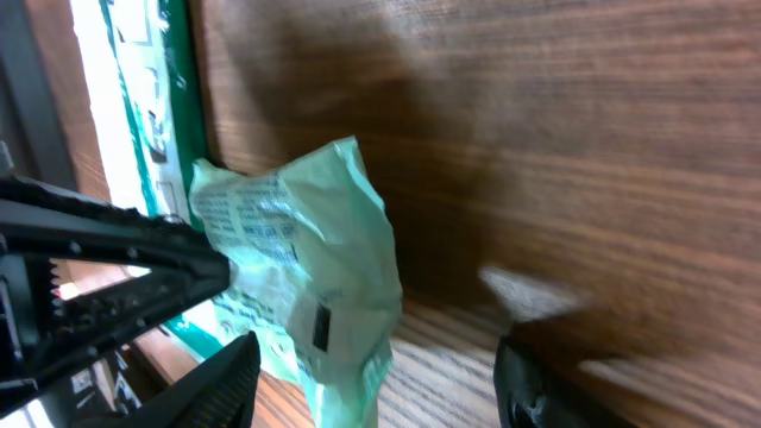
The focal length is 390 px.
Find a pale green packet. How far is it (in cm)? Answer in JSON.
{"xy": [297, 225], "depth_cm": 9.2}
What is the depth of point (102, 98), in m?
0.216
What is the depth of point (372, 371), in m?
0.098
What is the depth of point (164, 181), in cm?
17.6
